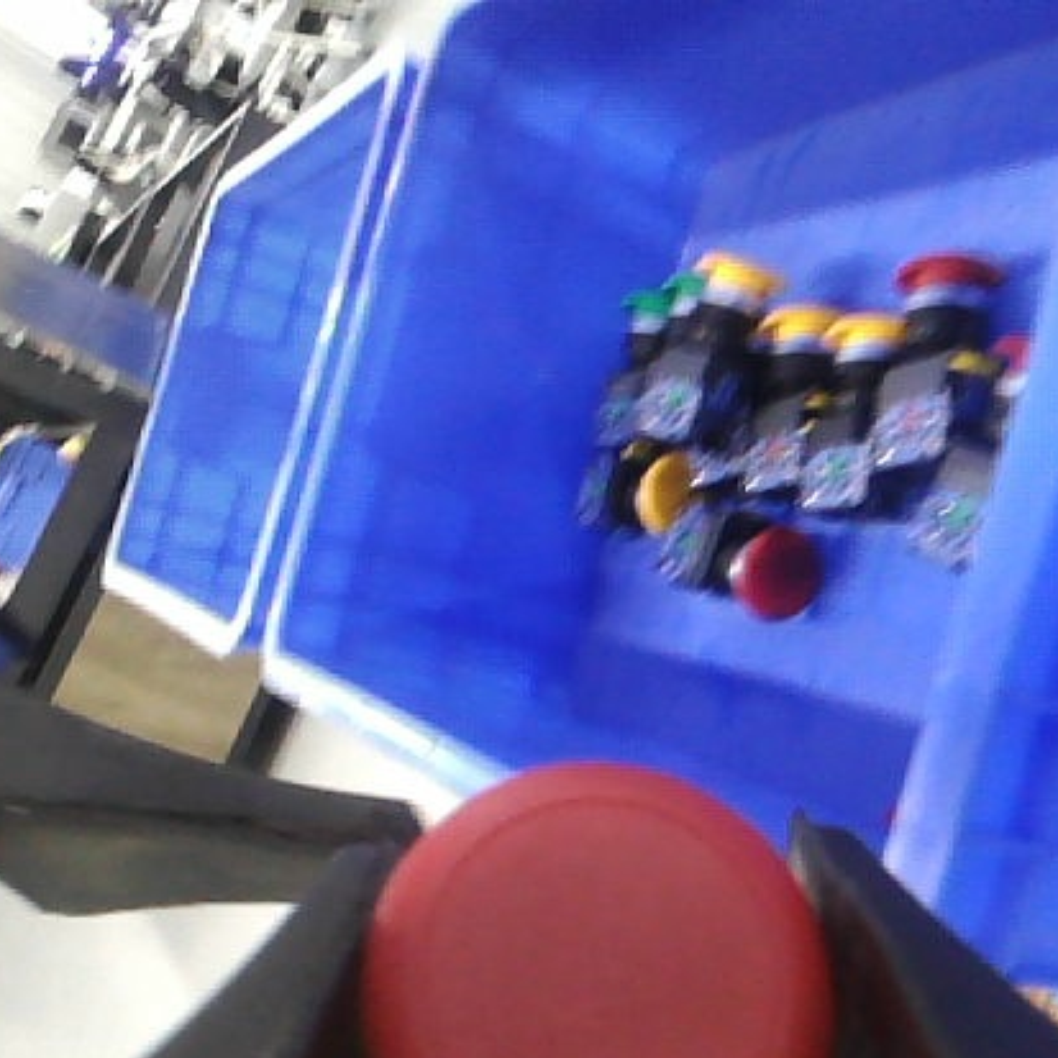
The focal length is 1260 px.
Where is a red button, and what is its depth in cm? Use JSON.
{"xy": [598, 1010], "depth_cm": 9.7}
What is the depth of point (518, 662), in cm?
64.5
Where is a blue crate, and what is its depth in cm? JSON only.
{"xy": [195, 552], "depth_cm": 102.3}
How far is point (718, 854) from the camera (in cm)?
10.4
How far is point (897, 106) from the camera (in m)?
0.54
